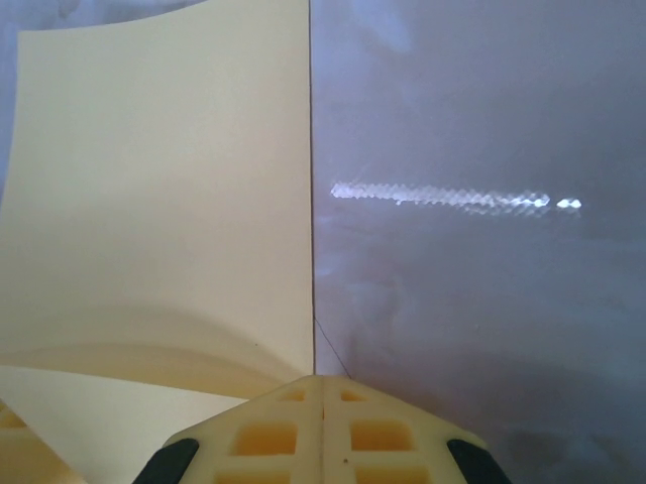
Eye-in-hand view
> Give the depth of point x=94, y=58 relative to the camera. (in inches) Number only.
5.7
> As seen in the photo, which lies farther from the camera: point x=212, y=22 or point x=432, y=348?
point x=212, y=22
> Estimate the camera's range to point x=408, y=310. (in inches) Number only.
3.3
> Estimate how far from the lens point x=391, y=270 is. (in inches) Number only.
3.4
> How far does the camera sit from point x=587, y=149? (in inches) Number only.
2.4
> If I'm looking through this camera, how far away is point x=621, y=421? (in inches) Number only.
2.5
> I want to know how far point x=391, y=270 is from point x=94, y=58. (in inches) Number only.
5.4
